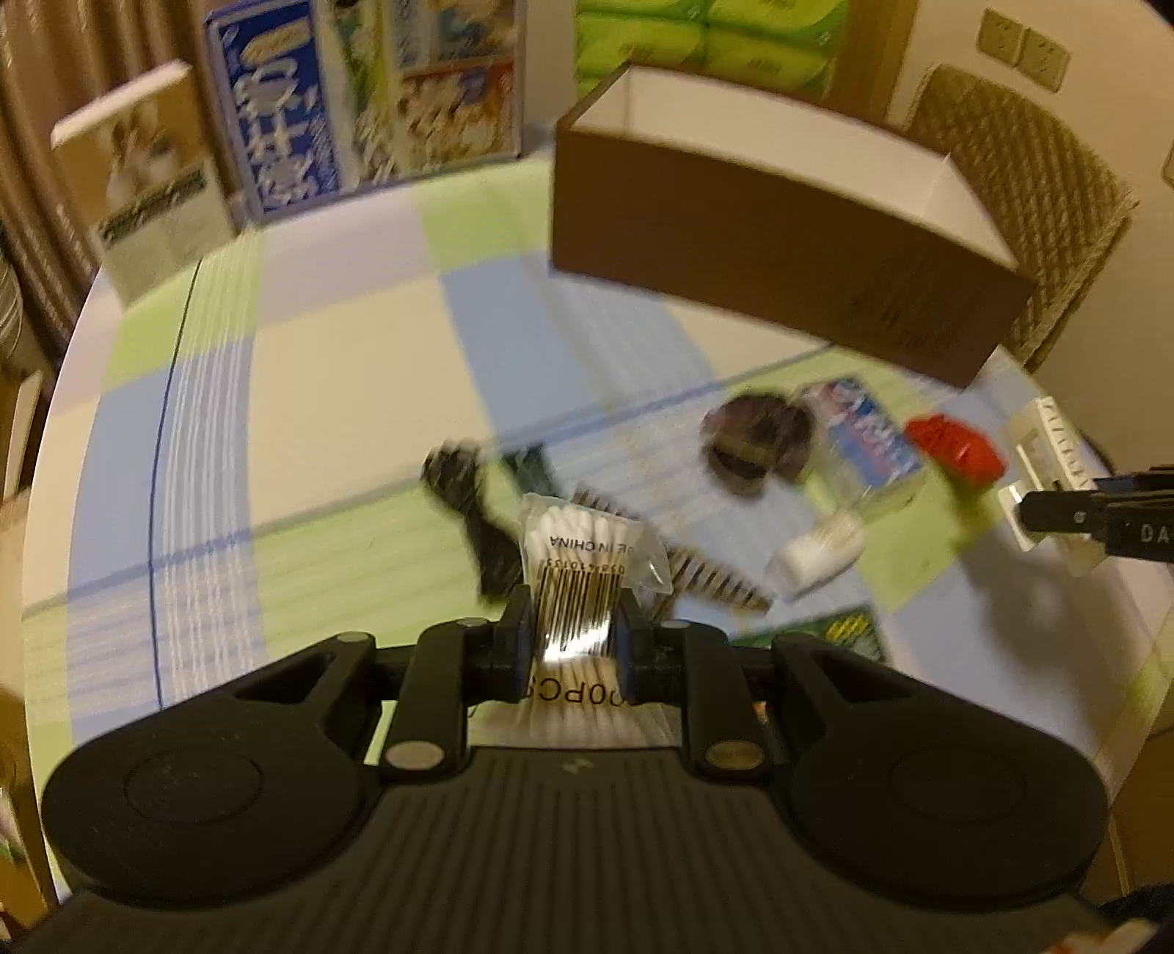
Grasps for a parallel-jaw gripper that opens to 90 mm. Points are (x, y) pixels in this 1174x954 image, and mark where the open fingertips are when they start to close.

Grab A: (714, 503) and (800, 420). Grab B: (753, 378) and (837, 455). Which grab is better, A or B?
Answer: A

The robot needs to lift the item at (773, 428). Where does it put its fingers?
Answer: [[690, 418], [814, 486]]

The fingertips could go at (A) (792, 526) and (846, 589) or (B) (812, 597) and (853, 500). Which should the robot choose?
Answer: A

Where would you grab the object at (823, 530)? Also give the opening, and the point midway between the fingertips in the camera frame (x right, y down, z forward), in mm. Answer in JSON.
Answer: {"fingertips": [[787, 525], [839, 597]], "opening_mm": 48, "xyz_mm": [123, 49, 263]}

